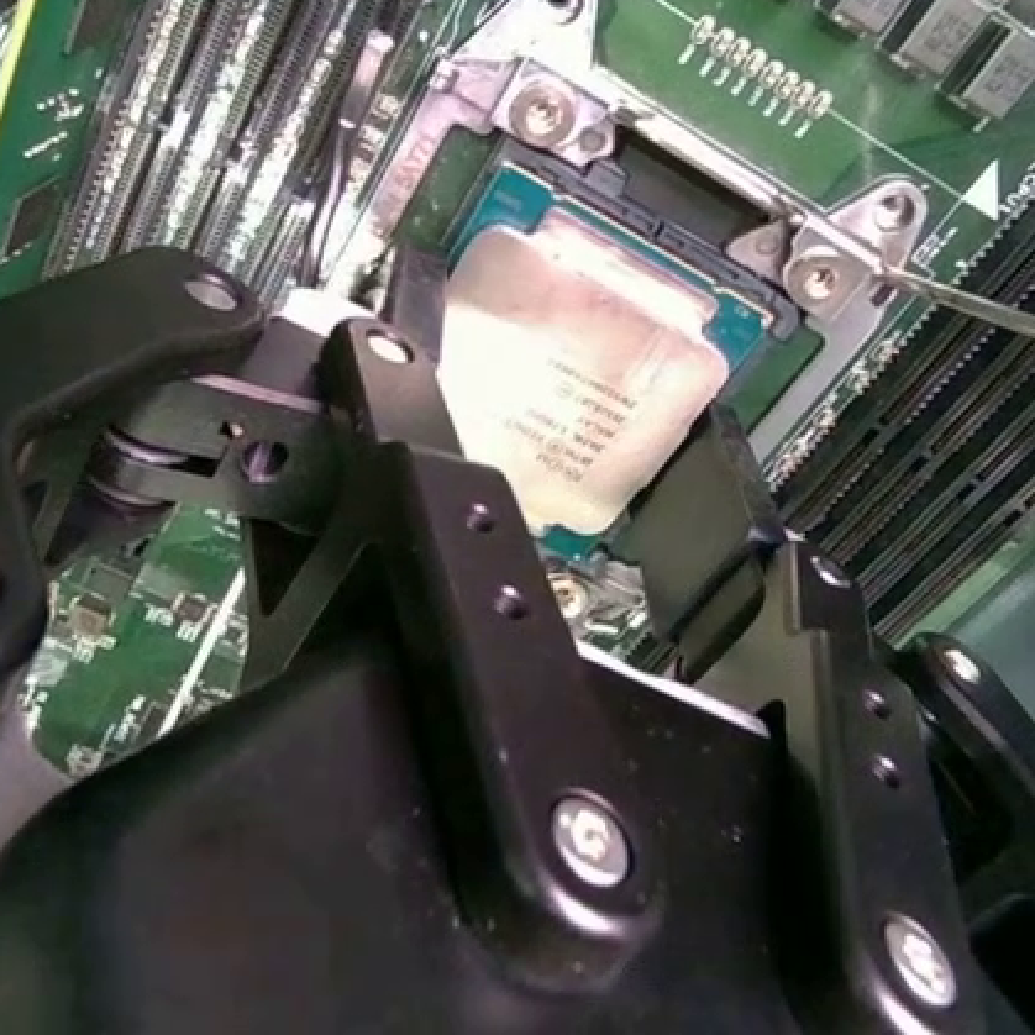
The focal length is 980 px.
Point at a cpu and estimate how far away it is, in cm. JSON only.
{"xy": [591, 369], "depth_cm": 14.8}
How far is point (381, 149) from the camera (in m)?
0.139
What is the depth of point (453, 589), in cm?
7.8
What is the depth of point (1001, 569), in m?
0.171
